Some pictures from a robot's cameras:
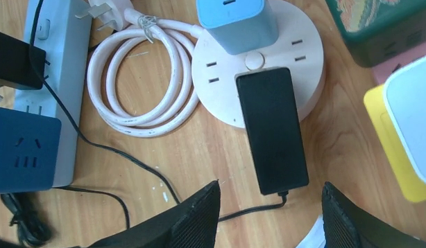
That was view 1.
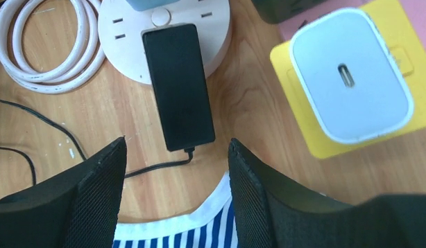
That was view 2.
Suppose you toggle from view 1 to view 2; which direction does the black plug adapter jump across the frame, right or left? left
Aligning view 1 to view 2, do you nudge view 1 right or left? left
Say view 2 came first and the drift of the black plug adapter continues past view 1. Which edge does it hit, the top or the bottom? the bottom
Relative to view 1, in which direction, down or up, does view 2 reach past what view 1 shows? down
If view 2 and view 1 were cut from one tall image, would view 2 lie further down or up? down
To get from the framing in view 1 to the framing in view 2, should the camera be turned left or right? right
